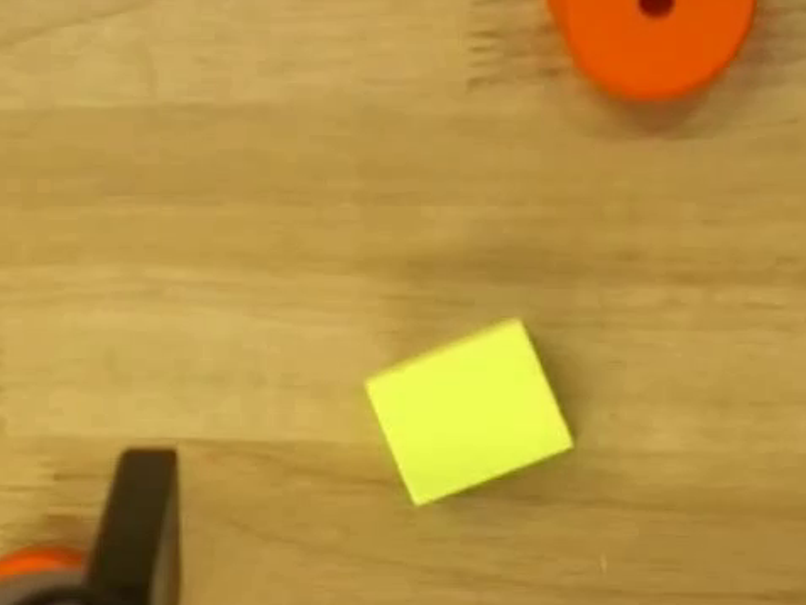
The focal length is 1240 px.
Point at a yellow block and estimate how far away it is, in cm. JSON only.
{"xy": [468, 414], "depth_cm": 24.4}
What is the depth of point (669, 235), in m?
0.26
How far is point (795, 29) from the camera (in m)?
0.25
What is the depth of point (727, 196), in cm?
25.9
